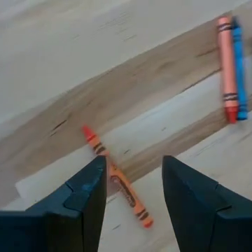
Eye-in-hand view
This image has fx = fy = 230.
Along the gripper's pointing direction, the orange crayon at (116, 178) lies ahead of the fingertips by 2.2 inches.
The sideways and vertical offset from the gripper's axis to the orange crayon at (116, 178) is 0.4 inches to the left and 1.7 inches down.
